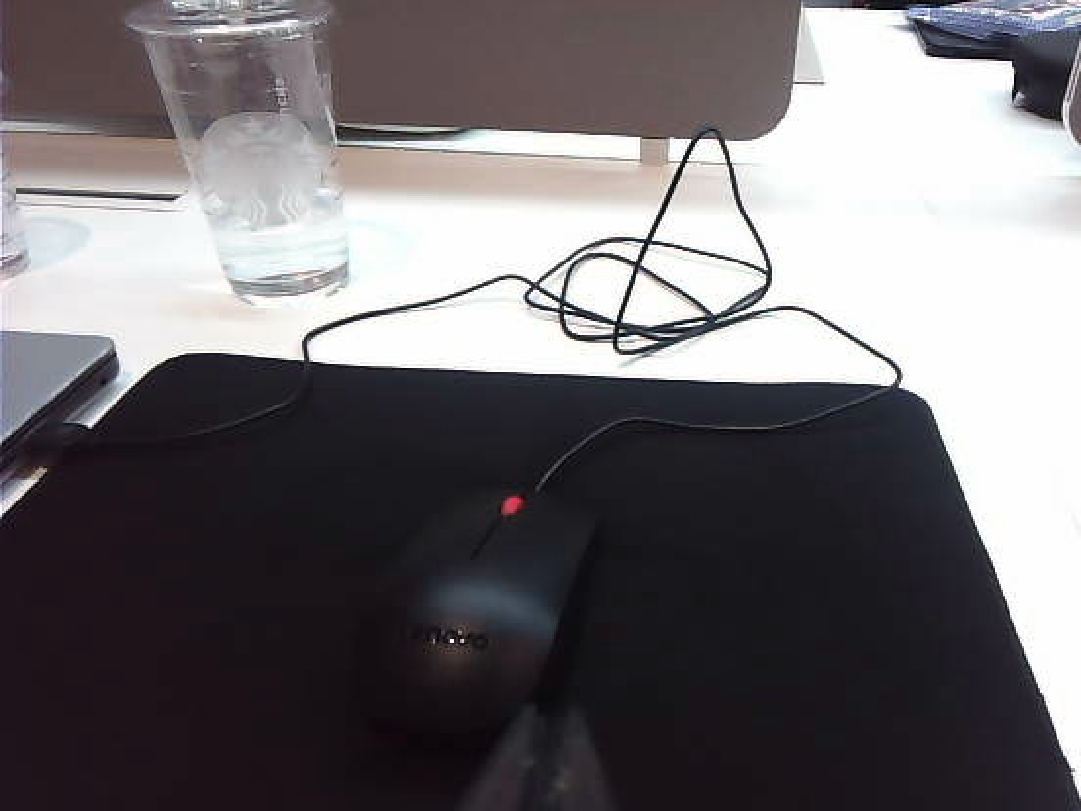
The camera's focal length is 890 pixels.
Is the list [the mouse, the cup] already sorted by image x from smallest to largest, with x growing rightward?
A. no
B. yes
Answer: A. no
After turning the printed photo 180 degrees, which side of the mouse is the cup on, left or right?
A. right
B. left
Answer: A. right
